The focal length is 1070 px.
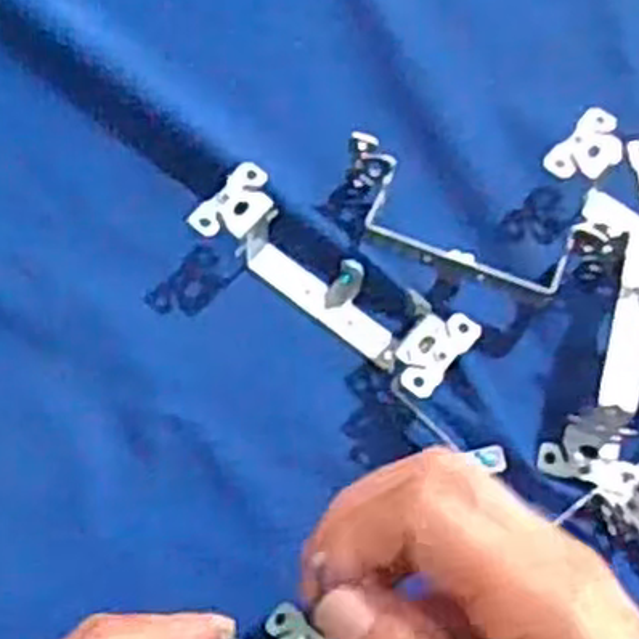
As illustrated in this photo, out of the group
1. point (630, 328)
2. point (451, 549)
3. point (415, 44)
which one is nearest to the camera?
point (451, 549)

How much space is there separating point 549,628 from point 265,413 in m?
0.148

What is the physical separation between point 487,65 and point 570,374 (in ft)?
0.450

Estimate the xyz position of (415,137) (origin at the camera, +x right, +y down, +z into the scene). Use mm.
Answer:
(38, -72, 426)

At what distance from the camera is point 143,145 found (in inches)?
16.40

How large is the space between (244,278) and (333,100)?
0.085 meters

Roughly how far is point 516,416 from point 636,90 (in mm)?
149

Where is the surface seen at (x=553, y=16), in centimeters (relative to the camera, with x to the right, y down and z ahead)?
(9.7, -12.6, 45.3)

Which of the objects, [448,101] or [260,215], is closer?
[260,215]

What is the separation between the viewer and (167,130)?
42.0 cm

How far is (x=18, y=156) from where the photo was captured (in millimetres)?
414

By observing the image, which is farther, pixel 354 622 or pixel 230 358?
pixel 230 358

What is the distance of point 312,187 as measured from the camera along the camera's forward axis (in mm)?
413

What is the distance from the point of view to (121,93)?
424 millimetres

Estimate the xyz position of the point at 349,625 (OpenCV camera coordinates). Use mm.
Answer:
(8, 82, 284)

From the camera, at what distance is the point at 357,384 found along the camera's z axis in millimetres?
386

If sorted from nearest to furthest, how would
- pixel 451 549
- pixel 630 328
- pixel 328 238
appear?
pixel 451 549
pixel 630 328
pixel 328 238

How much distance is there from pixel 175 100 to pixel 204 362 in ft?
0.361

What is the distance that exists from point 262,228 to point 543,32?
0.489 feet

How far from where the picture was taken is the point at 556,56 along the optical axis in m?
0.446

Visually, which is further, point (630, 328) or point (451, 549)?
point (630, 328)

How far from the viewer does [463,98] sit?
43.5 centimetres

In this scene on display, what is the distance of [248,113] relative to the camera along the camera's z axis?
0.427m
